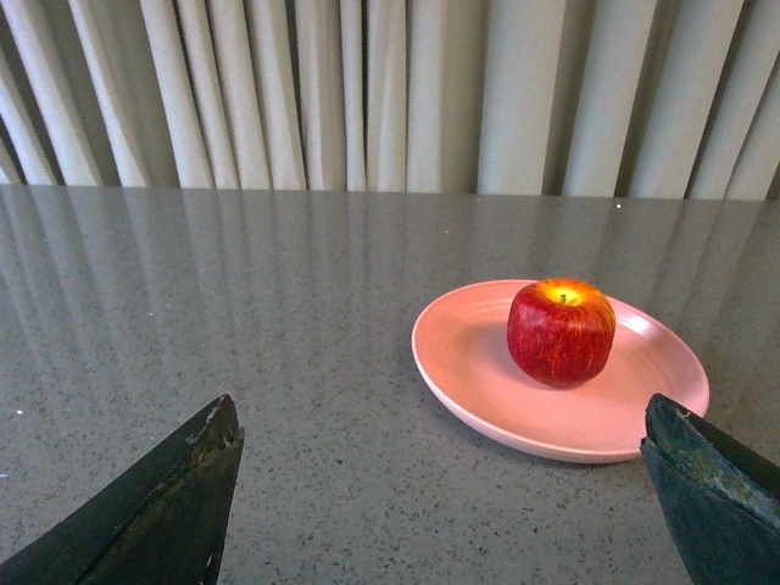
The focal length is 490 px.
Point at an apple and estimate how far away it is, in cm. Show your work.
Location: (562, 322)
Edges: (549, 385), (570, 279)
Apparent size = √((570 − 549)² + (385 − 279)²) = 108 px
Real size ≈ 7.2 cm
Depth = focal length × real size ÷ apparent size = 490 × 7.2 ÷ 108 = 32.7 cm
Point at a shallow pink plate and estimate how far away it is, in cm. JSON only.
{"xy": [589, 423], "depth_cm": 31.1}
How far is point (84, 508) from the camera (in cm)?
6.8
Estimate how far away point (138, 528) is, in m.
0.066
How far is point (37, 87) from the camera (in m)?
0.672
